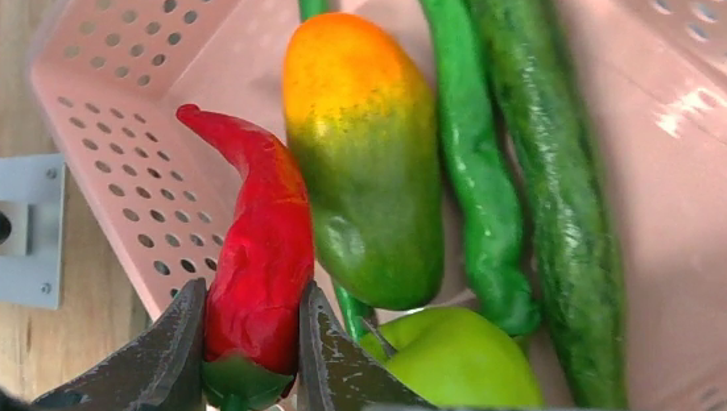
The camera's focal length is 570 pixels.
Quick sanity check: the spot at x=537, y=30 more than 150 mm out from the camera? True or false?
true

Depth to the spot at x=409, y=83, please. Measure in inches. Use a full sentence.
The distance between the lens and the spot at x=409, y=83 is 8.7 in.

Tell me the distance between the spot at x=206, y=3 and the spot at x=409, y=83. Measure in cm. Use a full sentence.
The segment joining the spot at x=206, y=3 and the spot at x=409, y=83 has a length of 13.8 cm.

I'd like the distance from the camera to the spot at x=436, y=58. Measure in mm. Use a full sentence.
In camera coordinates, the spot at x=436, y=58 has a depth of 246 mm.

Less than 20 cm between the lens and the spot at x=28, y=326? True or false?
false

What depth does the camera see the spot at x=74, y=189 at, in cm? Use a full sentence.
Measured from the camera, the spot at x=74, y=189 is 33.8 cm away.

